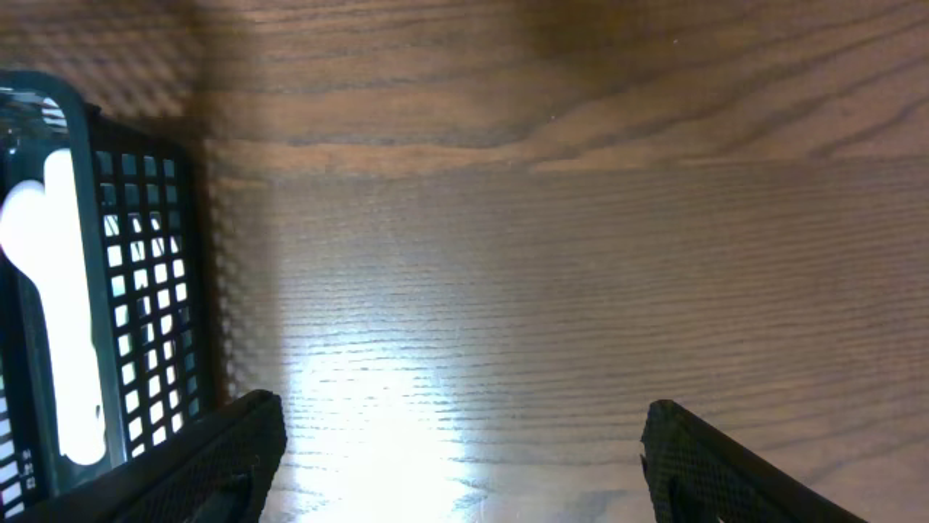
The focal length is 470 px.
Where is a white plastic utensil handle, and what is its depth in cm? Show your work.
Position in the image: (39, 223)
Endpoints: (33, 182), (68, 458)
Apparent span = √((68 − 33)² + (458 − 182)²) = 278 px
Actual span ≈ 15.3 cm
Depth = focal length × actual span ÷ apparent span = 470 × 15.3 ÷ 278 = 25.9 cm
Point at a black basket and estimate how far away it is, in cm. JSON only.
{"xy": [134, 189], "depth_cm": 19.6}
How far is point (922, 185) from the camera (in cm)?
23.4
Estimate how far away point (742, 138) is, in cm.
23.5
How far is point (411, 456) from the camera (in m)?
0.27
